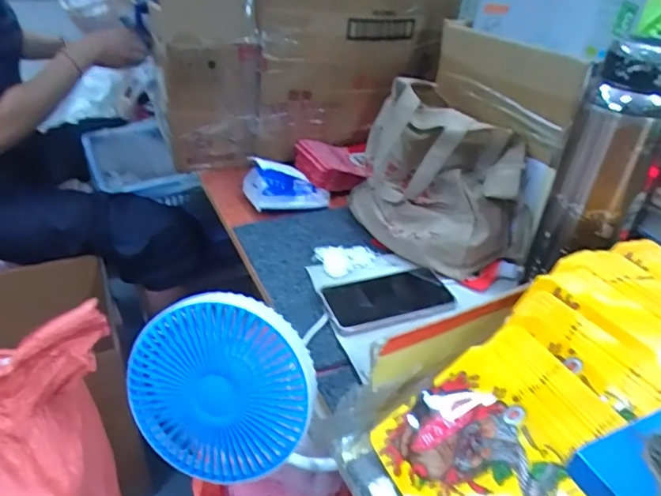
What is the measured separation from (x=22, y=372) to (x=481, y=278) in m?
0.524

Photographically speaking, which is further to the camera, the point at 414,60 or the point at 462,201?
the point at 414,60

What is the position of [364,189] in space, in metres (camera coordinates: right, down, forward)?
(0.052, -0.088, 0.768)

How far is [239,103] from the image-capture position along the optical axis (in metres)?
0.878

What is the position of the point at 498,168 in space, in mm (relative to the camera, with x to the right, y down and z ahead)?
(213, -101, 645)

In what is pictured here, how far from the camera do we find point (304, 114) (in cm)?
91.5

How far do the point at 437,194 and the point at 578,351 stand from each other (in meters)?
0.326

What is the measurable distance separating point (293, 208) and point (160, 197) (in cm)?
49.4

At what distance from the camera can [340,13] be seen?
33.24 inches

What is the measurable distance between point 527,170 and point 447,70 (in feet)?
0.733

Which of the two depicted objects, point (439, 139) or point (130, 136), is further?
point (130, 136)

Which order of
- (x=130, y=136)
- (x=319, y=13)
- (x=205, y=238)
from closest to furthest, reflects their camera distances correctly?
(x=319, y=13) → (x=205, y=238) → (x=130, y=136)

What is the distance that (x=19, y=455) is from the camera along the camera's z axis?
38.0 cm

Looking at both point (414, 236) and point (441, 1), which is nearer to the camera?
point (414, 236)

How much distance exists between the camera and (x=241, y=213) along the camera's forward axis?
2.682 ft

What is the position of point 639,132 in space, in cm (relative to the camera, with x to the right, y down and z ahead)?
(30.1, -11.3, 49.6)

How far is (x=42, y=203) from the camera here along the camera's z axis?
0.985 metres

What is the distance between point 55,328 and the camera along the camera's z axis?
0.398m

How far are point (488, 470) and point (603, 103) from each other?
36.3cm

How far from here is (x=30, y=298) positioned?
96.7 cm

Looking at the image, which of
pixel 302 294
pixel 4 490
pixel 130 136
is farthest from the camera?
pixel 130 136

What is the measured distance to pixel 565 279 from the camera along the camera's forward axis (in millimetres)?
467

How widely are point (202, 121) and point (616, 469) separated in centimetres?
83.1
